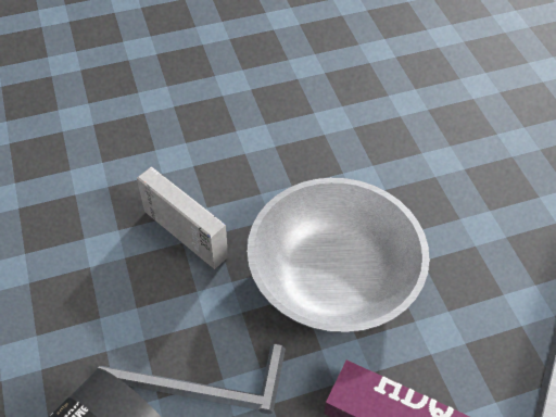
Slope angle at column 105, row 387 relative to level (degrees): 20°
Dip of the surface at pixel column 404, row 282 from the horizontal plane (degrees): 55°
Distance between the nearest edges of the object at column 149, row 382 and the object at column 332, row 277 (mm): 13 mm
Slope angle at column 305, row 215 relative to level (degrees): 50°
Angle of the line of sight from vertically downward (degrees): 36°
